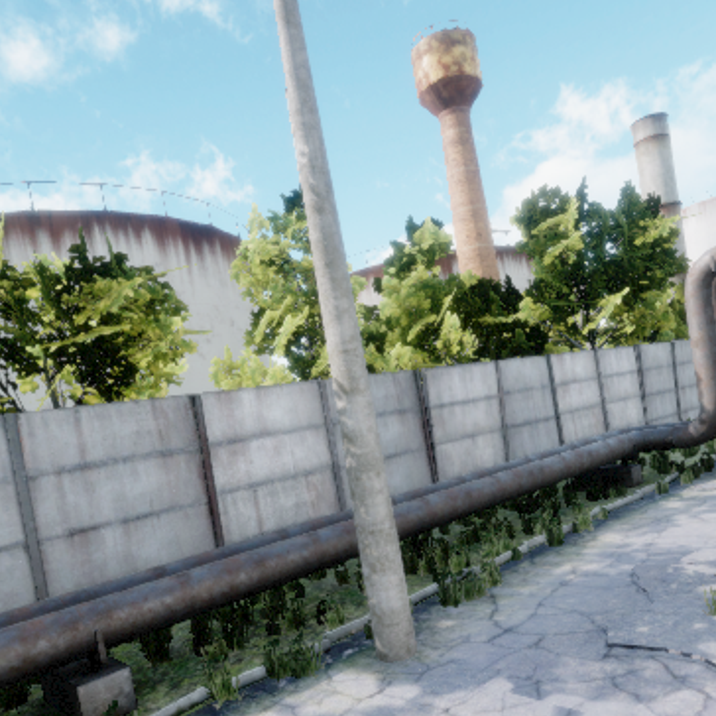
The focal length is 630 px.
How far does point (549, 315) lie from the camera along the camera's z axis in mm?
25233

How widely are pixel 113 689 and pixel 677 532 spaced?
896 centimetres

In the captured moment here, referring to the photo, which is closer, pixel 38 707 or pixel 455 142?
pixel 38 707

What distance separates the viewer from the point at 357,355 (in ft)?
23.8

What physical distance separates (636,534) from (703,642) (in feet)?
16.3

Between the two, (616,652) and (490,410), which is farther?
(490,410)

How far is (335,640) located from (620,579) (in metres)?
4.05

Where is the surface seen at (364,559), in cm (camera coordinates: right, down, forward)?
(9, 236, 706)

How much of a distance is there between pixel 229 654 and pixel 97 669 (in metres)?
1.82

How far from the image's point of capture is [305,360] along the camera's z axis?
1535cm

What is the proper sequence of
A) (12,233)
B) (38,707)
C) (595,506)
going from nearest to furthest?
(38,707), (595,506), (12,233)

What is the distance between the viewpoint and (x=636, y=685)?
5301 mm

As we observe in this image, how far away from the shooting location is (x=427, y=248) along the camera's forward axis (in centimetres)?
2676

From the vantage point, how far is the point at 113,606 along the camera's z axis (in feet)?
22.7

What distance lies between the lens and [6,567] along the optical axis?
8.84 meters

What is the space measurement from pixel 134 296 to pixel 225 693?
8874 millimetres

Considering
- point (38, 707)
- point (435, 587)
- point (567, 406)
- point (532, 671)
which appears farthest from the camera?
point (567, 406)

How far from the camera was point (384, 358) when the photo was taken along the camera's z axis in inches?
679

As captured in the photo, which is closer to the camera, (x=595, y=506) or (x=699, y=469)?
(x=595, y=506)

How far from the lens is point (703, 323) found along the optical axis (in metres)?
14.7

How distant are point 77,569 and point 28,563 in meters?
0.69

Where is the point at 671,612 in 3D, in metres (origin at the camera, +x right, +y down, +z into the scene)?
(3.60, 2.92, 6.72)

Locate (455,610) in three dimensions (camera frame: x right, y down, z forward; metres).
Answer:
(1.35, 3.50, 8.22)
